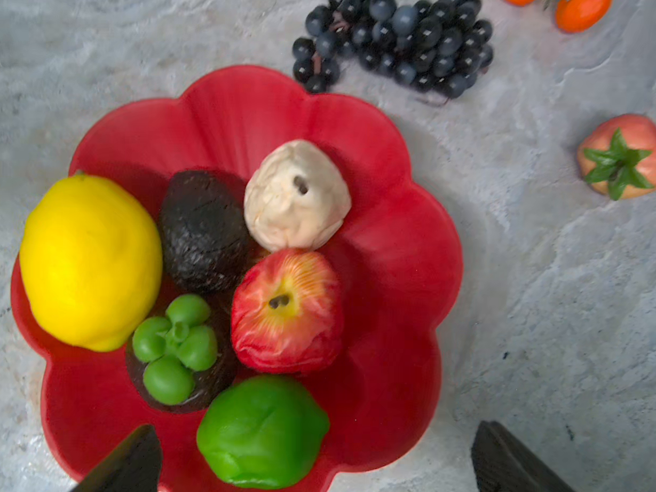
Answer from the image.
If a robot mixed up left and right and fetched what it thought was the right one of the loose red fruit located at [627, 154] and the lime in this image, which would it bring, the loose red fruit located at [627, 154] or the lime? the lime
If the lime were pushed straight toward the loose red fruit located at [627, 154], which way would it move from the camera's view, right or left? right
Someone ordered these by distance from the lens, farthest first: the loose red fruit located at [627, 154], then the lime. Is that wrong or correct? correct
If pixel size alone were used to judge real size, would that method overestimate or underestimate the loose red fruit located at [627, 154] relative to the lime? underestimate
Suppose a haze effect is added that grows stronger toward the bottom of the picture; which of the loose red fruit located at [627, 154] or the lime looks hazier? the lime
